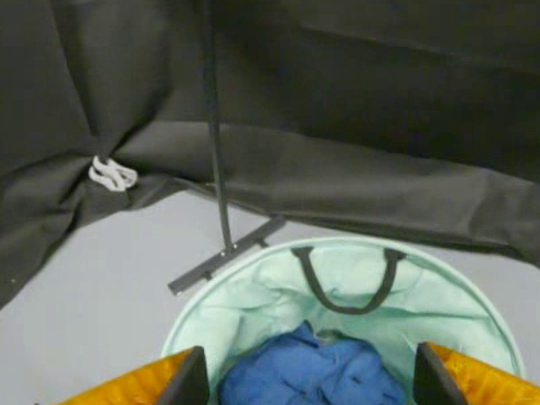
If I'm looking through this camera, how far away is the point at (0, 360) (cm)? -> ~78.9 cm
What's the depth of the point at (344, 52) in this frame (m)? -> ~0.637 m
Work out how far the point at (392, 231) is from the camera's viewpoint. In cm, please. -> ~91.4 cm
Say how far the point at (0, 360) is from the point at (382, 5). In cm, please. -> ~112.6 cm
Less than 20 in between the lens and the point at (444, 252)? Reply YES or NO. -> NO
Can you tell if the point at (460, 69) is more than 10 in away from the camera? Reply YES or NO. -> YES
